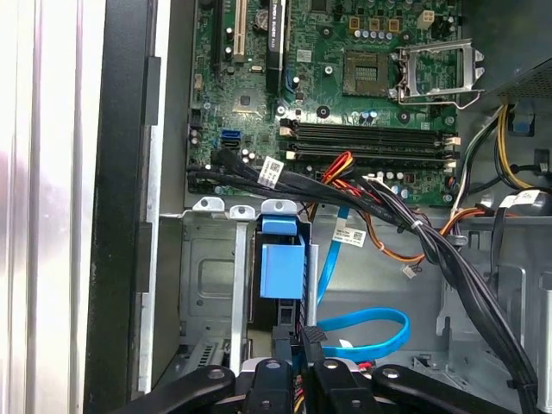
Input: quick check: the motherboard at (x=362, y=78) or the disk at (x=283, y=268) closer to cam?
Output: disk
